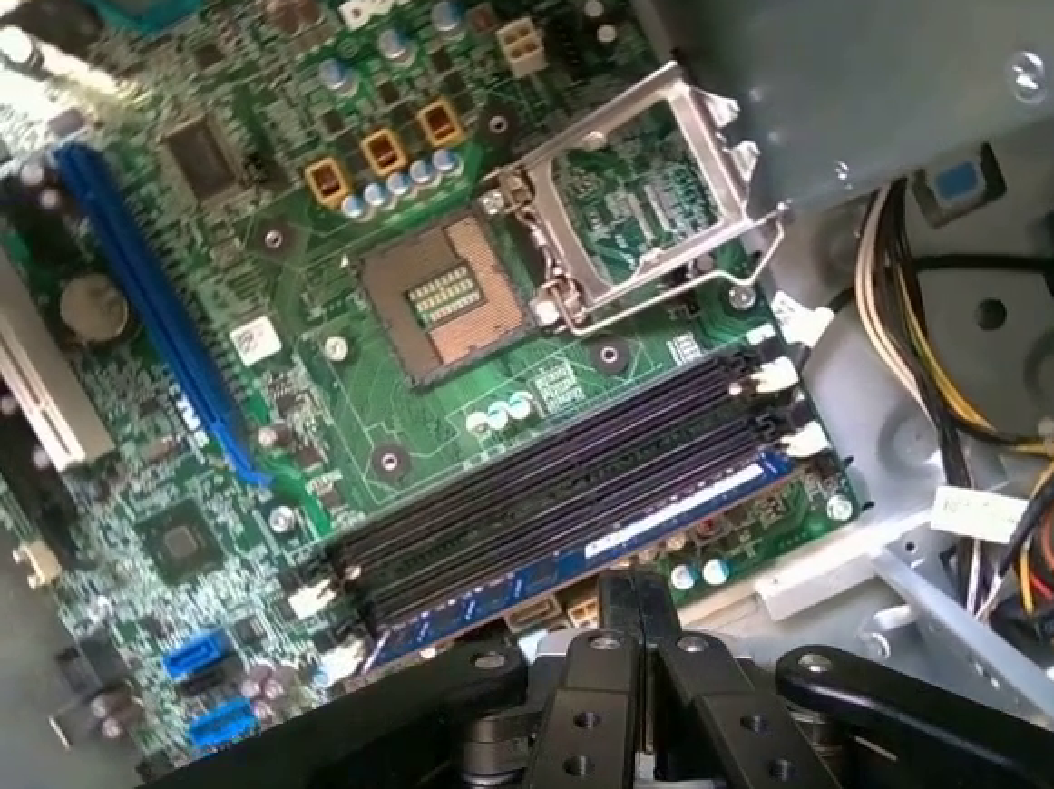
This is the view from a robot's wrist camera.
Measure the width of the open processor socket located at 436,291 from the image. Use cm. Format: JSON
Answer:
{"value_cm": 3.9}
Where along the depth axis is the ram located at 601,543, counting from the camera, in cm? Format: JSON
Answer:
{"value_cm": 20.3}
I want to know how far the ram located at 601,543 is from the motherboard located at 273,370. Use cm. Format: JSON
Answer:
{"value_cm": 11.2}
